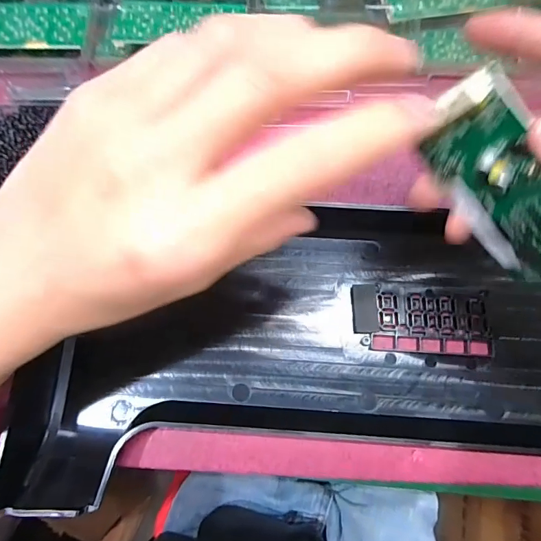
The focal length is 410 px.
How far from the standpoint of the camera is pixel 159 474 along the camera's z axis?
2.936ft

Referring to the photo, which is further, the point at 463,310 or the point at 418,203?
the point at 463,310

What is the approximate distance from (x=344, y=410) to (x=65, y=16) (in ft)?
1.145

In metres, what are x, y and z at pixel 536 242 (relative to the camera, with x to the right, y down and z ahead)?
(0.111, -0.011, 0.167)

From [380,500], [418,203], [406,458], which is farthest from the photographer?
[380,500]

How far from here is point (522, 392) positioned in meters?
0.254

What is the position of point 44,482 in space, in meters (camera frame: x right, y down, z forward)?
(-0.133, 0.126, 0.243)

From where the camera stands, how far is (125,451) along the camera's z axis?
0.258 m

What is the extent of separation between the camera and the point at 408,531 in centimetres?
37.1

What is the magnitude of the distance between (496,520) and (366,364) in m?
0.696

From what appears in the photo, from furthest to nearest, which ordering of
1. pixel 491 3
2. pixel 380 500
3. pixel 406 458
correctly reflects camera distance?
pixel 380 500
pixel 491 3
pixel 406 458

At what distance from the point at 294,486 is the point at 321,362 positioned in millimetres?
216

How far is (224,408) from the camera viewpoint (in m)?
0.262

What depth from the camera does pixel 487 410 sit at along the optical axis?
253 millimetres

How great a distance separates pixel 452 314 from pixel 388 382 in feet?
0.208

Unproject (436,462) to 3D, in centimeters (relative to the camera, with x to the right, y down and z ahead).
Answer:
(10.4, 12.0, 24.9)

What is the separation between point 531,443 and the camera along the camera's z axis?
257mm

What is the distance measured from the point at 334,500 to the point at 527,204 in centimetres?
36.3

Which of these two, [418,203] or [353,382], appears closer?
[418,203]

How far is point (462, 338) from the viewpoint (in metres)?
0.265

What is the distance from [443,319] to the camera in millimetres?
267

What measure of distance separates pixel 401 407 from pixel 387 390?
1.4cm

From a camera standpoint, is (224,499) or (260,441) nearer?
(260,441)
